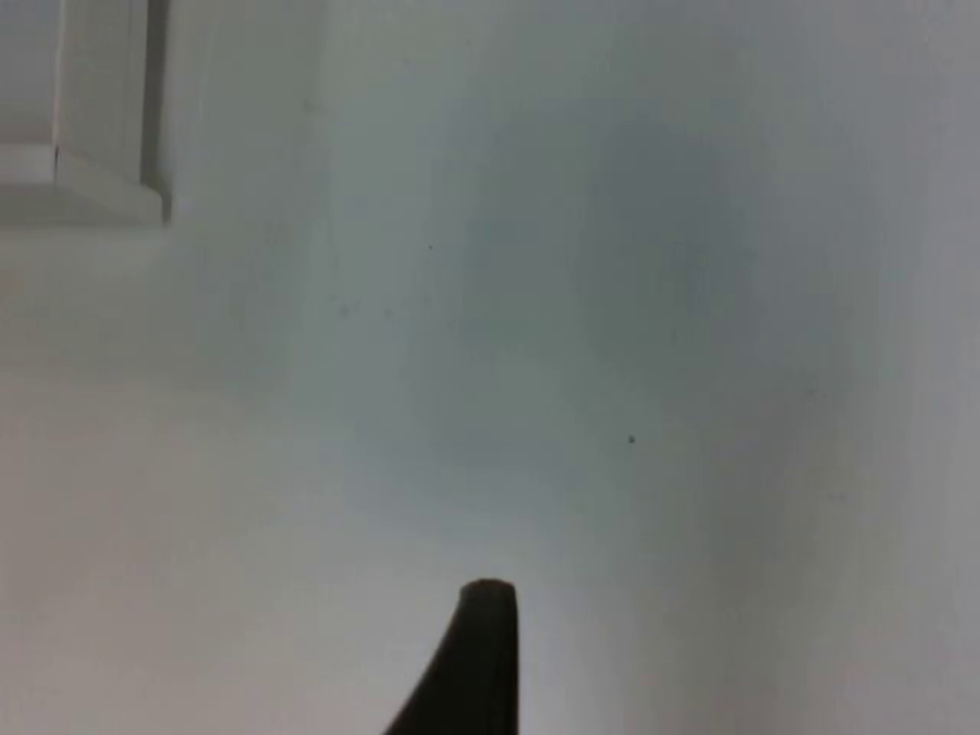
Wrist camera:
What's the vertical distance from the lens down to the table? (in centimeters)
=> 33.4 cm
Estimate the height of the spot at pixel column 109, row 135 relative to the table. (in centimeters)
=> 3.1 cm
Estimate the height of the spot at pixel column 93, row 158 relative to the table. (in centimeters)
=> 4.2 cm
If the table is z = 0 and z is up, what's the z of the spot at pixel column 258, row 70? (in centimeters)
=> 0.0 cm
